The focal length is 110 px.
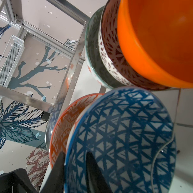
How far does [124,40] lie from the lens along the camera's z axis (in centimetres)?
9.6

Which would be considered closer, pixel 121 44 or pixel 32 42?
pixel 121 44

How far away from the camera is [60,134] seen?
0.380ft

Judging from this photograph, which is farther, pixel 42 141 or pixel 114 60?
pixel 42 141

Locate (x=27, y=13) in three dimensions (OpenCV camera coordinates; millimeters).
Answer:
(-319, -361, 443)

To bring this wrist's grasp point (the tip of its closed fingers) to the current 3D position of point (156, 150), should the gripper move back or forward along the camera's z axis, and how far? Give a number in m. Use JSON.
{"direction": "forward", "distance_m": 0.037}

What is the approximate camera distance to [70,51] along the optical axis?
0.625 meters

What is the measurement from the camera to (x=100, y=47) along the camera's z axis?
0.118 metres

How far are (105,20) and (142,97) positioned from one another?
0.081 m

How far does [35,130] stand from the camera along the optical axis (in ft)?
1.797

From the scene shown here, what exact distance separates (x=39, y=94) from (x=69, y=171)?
22.40 inches

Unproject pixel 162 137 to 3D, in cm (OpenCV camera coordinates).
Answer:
(6.6, 4.0, 12.9)

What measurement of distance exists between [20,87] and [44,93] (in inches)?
4.88

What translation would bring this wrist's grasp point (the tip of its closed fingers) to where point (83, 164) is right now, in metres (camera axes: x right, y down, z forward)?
(0.007, 0.011, 0.010)

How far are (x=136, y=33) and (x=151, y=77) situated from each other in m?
0.037

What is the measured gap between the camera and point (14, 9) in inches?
16.85

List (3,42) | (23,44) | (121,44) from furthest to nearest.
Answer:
(3,42)
(23,44)
(121,44)

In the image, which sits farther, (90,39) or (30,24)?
(30,24)

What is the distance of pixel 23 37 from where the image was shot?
1.594ft

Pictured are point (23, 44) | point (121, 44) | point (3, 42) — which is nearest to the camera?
point (121, 44)

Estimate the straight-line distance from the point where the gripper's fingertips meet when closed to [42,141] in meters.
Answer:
0.586

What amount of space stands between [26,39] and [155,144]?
67.9 centimetres

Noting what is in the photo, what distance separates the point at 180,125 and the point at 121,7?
15.9 cm

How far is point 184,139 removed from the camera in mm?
163

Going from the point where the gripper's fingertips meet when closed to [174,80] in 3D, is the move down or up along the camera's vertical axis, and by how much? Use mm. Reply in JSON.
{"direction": "up", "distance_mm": 60}

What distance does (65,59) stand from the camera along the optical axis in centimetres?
63.6

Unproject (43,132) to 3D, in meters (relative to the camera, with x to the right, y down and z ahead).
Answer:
(-0.301, 0.192, 0.572)
